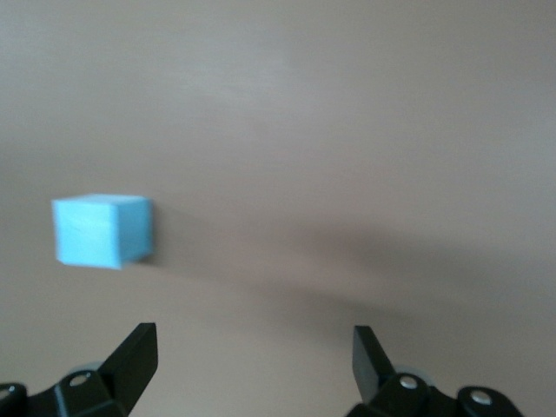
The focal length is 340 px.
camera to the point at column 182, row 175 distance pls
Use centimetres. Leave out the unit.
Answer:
34.8
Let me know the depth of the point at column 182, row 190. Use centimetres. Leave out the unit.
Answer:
35.0
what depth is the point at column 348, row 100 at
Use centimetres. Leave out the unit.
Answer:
31.6
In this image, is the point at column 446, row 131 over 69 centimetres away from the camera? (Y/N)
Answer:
N
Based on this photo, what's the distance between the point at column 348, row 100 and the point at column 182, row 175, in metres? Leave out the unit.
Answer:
0.182
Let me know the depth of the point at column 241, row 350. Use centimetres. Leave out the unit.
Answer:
37.5
